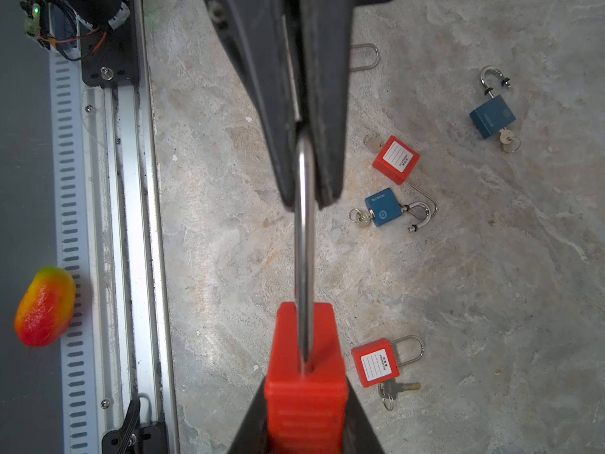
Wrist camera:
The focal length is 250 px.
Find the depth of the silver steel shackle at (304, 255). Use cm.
6.0 cm
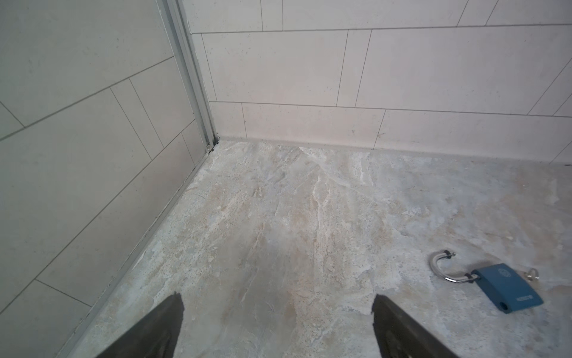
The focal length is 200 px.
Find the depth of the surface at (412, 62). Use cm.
35.0 cm
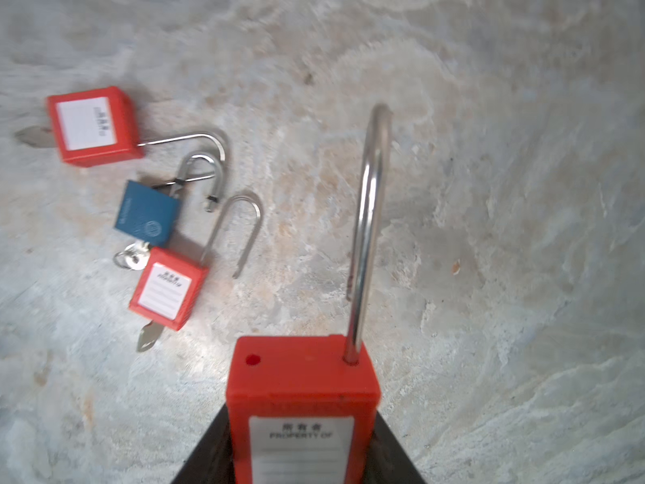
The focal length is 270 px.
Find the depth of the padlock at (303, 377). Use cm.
6.6 cm
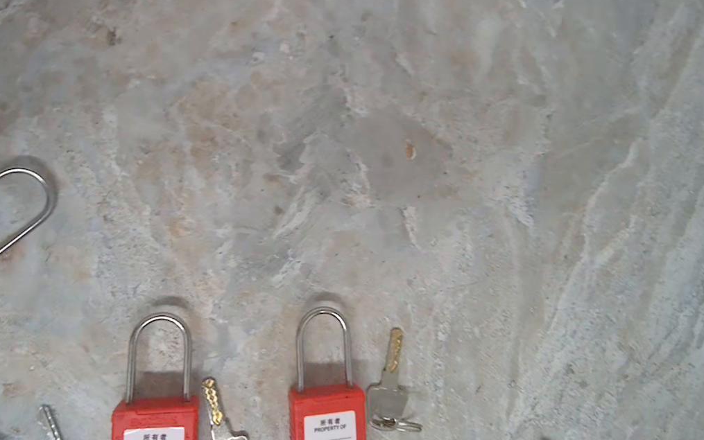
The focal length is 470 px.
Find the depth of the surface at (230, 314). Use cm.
25.4 cm
